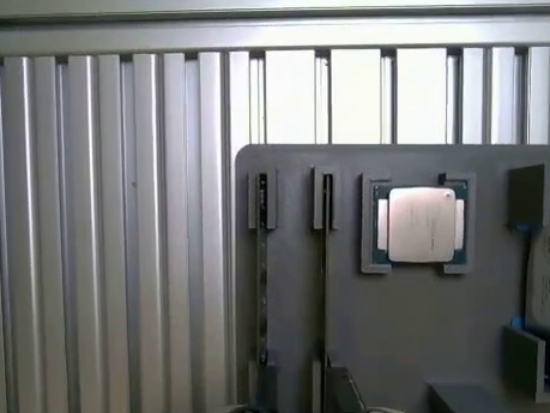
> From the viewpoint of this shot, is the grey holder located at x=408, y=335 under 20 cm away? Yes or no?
No.
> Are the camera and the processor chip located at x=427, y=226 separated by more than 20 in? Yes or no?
No.
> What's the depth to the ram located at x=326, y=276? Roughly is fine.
27 cm.
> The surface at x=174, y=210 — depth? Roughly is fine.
29 cm.
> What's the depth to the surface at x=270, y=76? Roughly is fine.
29 cm.
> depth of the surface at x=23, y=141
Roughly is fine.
29 cm.
